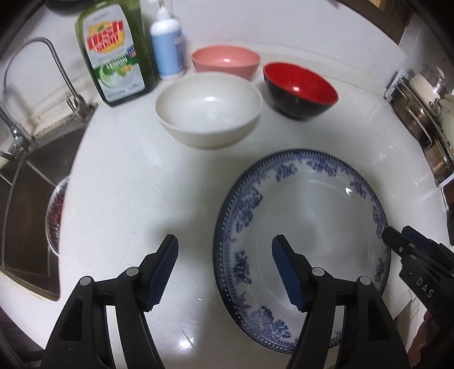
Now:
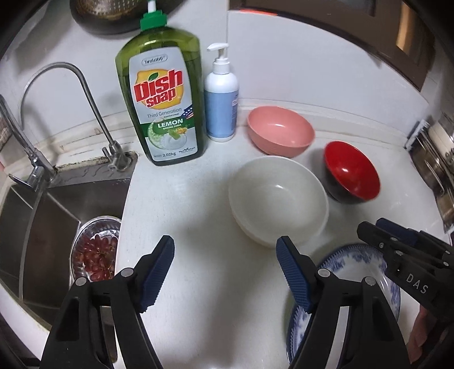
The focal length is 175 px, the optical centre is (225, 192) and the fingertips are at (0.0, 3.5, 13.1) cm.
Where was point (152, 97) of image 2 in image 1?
[100, 44]
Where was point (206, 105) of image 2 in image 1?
[153, 49]
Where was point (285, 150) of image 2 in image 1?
[225, 71]
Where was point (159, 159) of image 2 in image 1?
[111, 99]
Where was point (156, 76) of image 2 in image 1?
[102, 27]
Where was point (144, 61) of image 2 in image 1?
[93, 19]
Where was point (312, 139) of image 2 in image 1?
[257, 63]
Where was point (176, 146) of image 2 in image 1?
[125, 83]
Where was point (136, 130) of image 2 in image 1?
[91, 75]
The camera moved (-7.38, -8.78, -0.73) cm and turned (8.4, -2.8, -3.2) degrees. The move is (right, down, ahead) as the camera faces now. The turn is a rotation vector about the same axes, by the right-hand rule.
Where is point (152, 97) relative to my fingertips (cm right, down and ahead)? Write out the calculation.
In image 1: (100, 44)
Lens distortion: too large to triangulate
Depth ~ 17.9 cm
Right of the camera ~ -9.0 cm
Down from the camera ~ -11.8 cm
From the fingertips = (right, down, depth) - fingertips = (-9.0, -11.8, 17.9) - (0.0, 3.5, 13.1) = (-9.0, -15.3, 4.8) cm
Is that point where the fingertips would close? no
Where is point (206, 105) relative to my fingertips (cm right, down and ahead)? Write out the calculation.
In image 1: (153, 49)
Lens distortion: too large to triangulate
Depth ~ 26.2 cm
Right of the camera ~ -3.1 cm
Down from the camera ~ -14.4 cm
From the fingertips = (right, down, depth) - fingertips = (-3.1, -14.4, 26.2) - (0.0, 3.5, 13.1) = (-3.1, -17.9, 13.1) cm
Is that point where the fingertips would close? no
